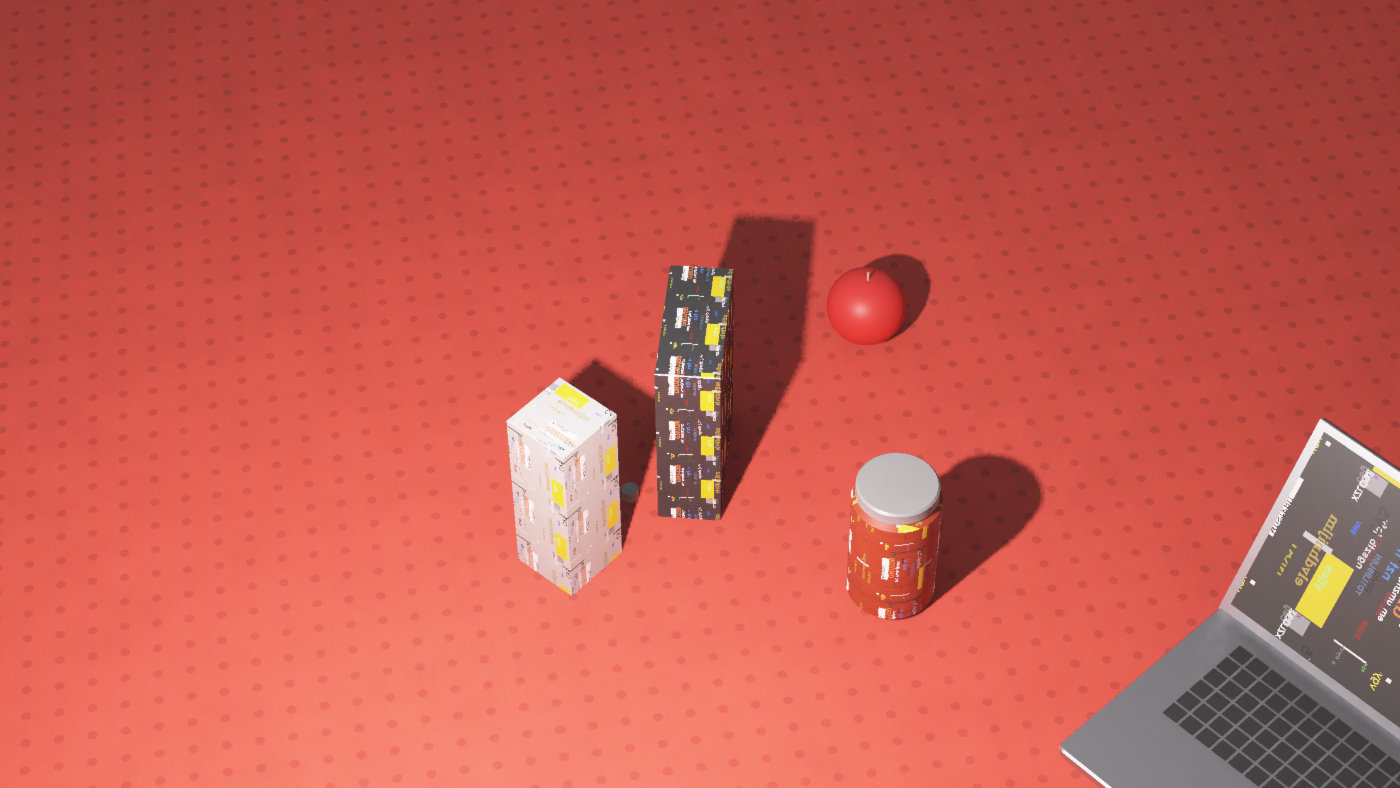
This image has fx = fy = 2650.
Less than 1 m between the lens and the jar seen at (894, 535)? (yes/no)
Answer: No
Looking at this photo, what's the depth of the spot at pixel (1326, 661)? In meters, please.
Answer: Its depth is about 2.44 m.
The jar seen at (894, 535) and the box seen at (565, 485): distance? In meters, please.
Answer: I get 0.30 m.
How far into the scene is the cap seen at (630, 492), counting from the camera? In meters, please.
Answer: Roughly 2.60 m.
What's the distance between the spot at pixel (222, 332) and the cap seen at (630, 492)? In meters, please.
Answer: About 0.49 m.
Judge whether the box seen at (565, 485) lies more than 5 m away from the camera. (yes/no)
Answer: No
Depth comparison between the spot at pixel (150, 263) and the spot at pixel (1295, 743): which is farther?
Answer: The spot at pixel (150, 263) is further away.
